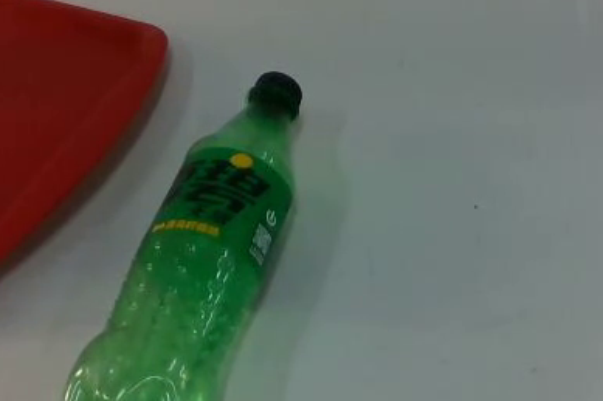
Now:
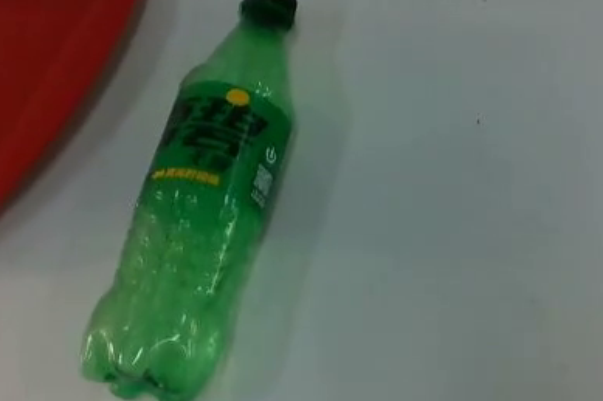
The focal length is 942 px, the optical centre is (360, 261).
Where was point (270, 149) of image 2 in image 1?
[271, 212]
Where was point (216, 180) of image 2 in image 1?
[216, 231]
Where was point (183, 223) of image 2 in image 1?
[180, 269]
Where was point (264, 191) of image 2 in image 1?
[262, 249]
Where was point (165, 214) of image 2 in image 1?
[162, 261]
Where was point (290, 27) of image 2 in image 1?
[294, 117]
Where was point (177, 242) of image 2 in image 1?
[173, 286]
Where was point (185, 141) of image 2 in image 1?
[187, 197]
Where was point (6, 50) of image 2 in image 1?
[17, 136]
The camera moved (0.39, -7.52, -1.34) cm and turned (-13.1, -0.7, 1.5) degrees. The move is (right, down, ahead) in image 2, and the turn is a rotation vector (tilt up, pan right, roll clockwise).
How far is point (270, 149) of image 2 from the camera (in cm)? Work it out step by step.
In image 1: (271, 212)
Lens distortion: small
Corrected for the turn = (271, 212) rotated by (13.1, 0.7, -1.5) degrees = (275, -8)
Parallax in y = -8 - 149 = -157 px
Pixels from centre = -8 - 261 = -269 px
Depth = (focal length * move down - pixels from centre * move ahead) / parallax = (942 * (-7.52) - (-269) * (-1.34)) / (-157) = (-7083.84 - 360.46) / (-157) = -7444.3 / (-157) = 47.4 cm
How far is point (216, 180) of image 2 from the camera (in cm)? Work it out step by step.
In image 1: (216, 231)
Lens distortion: small
Corrected for the turn = (216, 231) rotated by (13.1, 0.7, -1.5) degrees = (219, 14)
Parallax in y = 14 - 180 = -166 px
Pixels from centre = 14 - 261 = -247 px
Depth = (focal length * move down - pixels from centre * move ahead) / parallax = (942 * (-7.52) - (-247) * (-1.34)) / (-166) = (-7083.84 - 330.98) / (-166) = -7414.82 / (-166) = 44.7 cm
